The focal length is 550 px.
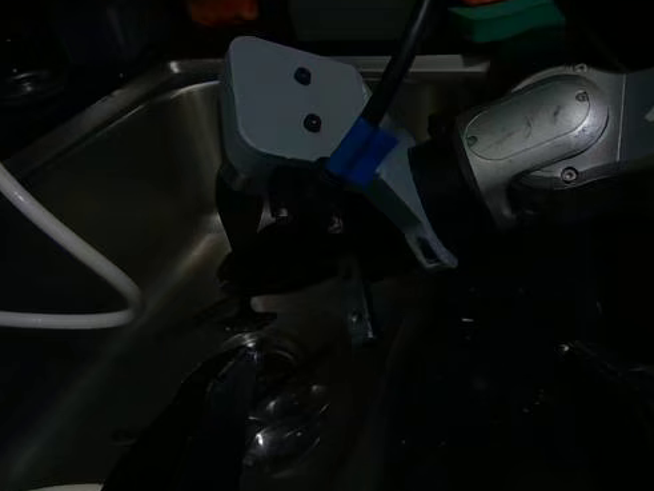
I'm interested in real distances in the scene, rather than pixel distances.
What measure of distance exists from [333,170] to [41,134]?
0.401 metres

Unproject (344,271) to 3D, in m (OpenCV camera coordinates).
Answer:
(0.007, 0.011, 0.224)

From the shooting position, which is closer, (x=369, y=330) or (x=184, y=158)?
(x=369, y=330)

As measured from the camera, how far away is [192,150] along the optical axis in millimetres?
591

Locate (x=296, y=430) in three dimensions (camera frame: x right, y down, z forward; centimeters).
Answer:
(-2.4, 14.7, 42.9)

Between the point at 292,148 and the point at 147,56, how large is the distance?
51.8 cm

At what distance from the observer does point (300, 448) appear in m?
0.420

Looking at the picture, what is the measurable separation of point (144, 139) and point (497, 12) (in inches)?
14.44

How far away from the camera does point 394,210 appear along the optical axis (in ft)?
0.640

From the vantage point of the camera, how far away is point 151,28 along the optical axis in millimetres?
622

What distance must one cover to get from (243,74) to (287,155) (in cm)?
2.8

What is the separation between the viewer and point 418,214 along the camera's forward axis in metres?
0.201

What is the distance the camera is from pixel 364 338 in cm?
21.1

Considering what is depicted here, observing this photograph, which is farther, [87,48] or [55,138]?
[87,48]

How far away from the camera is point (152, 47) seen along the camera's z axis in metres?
0.624

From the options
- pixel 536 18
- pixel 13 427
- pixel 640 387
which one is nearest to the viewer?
pixel 640 387

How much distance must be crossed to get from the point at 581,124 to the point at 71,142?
16.91 inches

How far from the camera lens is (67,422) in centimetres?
45.3

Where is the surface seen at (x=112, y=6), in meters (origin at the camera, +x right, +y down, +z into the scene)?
(-0.218, -0.243, 0.566)

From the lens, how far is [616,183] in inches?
7.38

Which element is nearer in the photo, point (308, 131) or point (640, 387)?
point (640, 387)

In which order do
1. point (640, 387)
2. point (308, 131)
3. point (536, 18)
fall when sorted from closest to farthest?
1. point (640, 387)
2. point (308, 131)
3. point (536, 18)

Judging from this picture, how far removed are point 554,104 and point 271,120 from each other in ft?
0.347
